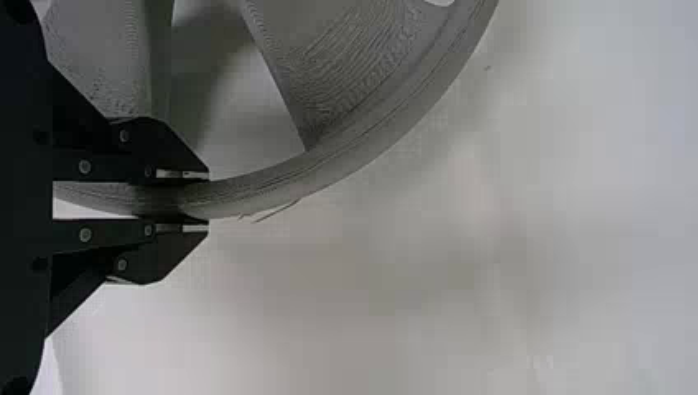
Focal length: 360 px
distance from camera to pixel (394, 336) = 19.9 cm
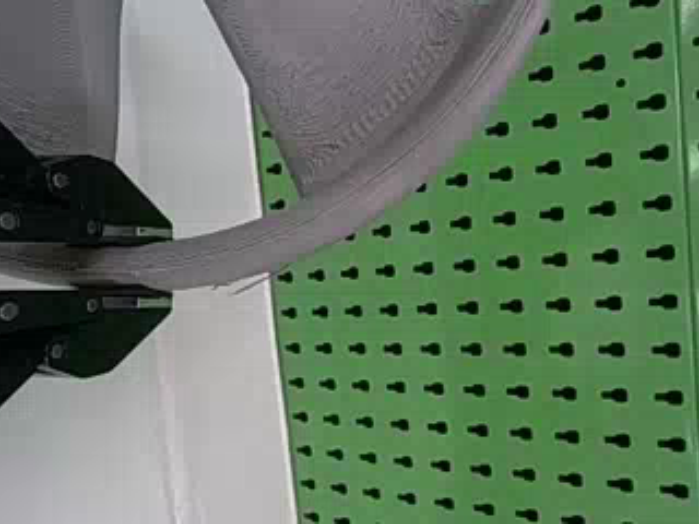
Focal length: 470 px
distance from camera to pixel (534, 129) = 50.7 cm
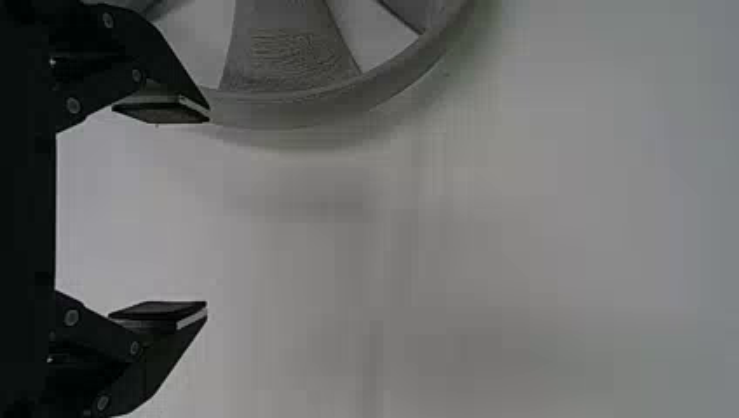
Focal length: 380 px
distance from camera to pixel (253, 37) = 24.0 cm
